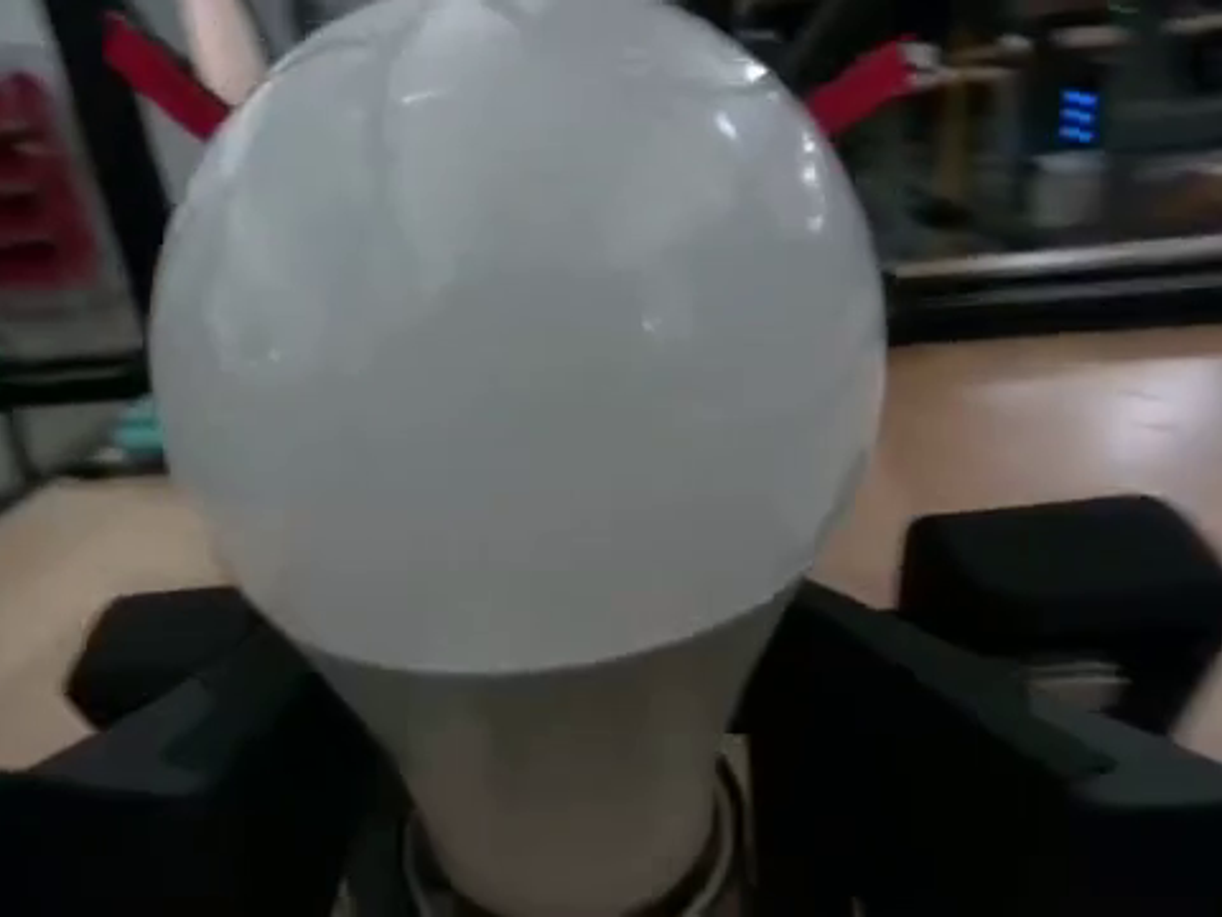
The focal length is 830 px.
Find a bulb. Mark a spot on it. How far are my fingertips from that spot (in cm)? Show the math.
Where the fingertips would meet: at (572, 605), depth ≈ 10.9 cm
Bulb: at (520, 332), depth ≈ 5.6 cm
Forward = object depth - fingertip depth = 5.6 - 10.9 = -5.3 cm
Right of the fingertips ≈ -0.9 cm
Down from the fingertips ≈ -2.7 cm
Total distance = √(forward² + right² + down²) = √((-5.3)² + (-0.9)² + (-2.7)²) = 6.0 cm
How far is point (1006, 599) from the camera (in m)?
0.12
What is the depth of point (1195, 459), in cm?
29.6
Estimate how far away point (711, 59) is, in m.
0.06
